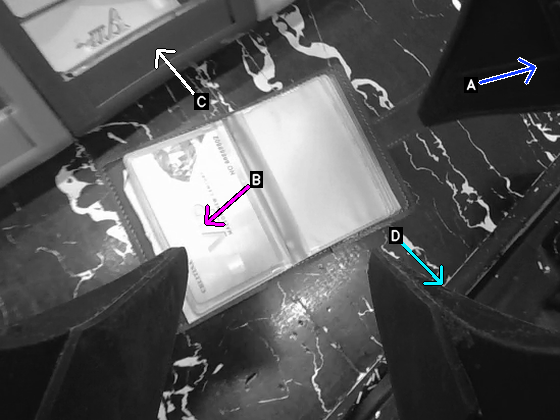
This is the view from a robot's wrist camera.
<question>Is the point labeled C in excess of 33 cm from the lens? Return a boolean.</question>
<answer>false</answer>
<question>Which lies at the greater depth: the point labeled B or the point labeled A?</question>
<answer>the point labeled B</answer>
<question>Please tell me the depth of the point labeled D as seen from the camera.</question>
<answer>26.1 cm</answer>
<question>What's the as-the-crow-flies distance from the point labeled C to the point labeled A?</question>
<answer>17.3 cm</answer>
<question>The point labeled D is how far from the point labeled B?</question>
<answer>15.8 cm</answer>
